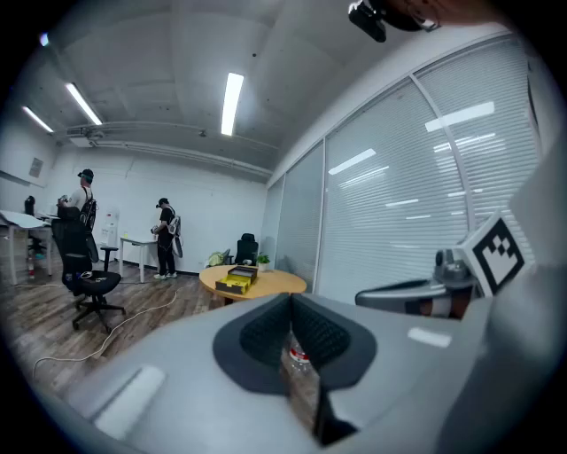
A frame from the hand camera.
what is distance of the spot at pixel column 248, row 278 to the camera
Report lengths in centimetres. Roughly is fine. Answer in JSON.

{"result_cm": 102}

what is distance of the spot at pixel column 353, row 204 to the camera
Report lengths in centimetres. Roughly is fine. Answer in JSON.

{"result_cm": 98}

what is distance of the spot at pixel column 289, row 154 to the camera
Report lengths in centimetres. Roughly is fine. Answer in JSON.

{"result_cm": 236}

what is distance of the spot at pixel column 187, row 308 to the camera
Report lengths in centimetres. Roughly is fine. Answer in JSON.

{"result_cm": 142}

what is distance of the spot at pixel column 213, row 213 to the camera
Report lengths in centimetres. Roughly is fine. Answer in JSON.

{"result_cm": 302}

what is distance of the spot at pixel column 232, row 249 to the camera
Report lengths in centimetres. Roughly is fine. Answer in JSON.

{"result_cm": 315}

